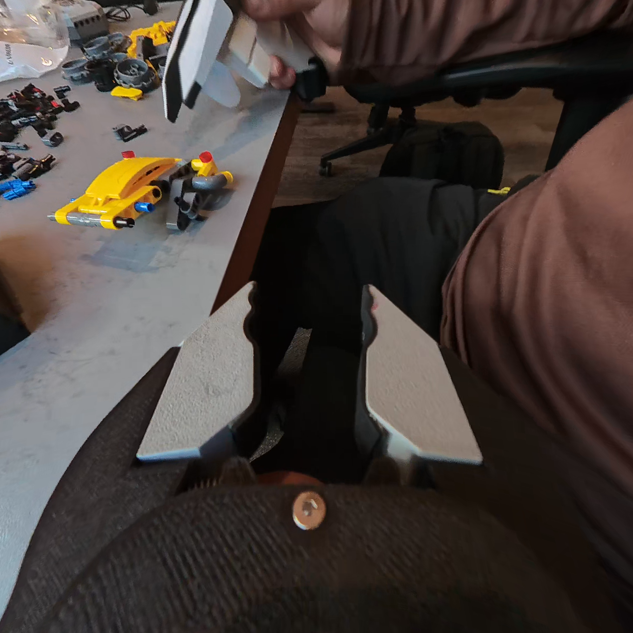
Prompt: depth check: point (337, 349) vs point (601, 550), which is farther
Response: point (337, 349)

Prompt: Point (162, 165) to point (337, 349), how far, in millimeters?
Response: 211

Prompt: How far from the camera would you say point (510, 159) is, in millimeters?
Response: 1253

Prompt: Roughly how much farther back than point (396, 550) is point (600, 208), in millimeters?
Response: 83

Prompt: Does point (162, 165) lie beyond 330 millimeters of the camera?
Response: No

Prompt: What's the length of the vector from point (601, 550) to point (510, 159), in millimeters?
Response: 1556

